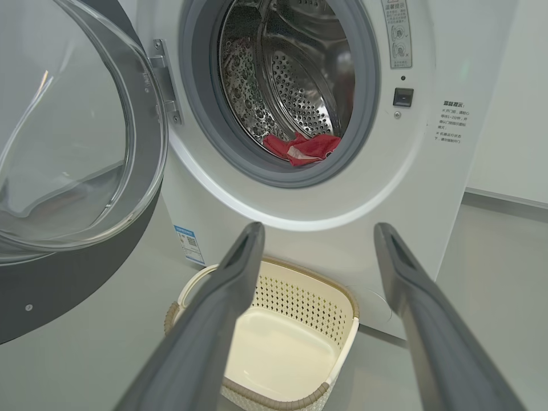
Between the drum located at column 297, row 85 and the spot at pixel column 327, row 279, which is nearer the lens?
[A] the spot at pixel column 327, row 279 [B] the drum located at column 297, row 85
A
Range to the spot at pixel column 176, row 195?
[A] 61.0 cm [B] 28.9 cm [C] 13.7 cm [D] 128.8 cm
A
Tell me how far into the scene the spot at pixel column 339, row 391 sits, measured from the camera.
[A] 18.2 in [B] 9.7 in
A
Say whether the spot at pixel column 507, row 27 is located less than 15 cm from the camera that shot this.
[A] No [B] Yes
A
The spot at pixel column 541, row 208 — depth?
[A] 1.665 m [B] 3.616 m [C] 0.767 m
C
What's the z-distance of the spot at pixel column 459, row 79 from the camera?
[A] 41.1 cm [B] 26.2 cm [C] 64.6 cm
B
